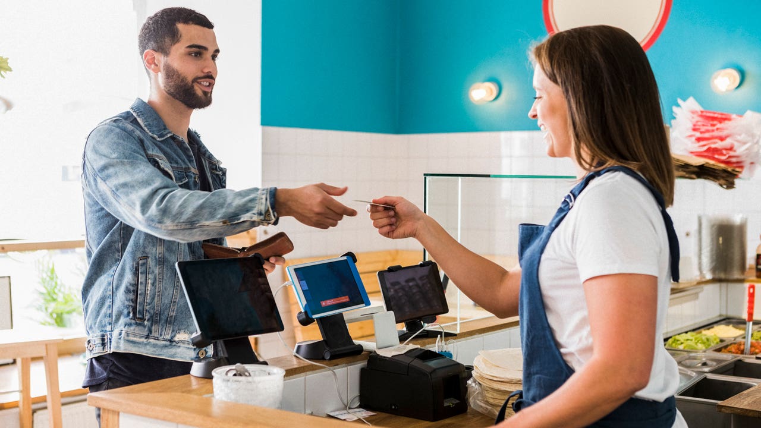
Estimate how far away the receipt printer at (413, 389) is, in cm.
195.7
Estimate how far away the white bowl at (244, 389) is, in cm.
163.9
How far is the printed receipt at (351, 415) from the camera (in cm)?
197.5
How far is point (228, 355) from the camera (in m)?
1.813
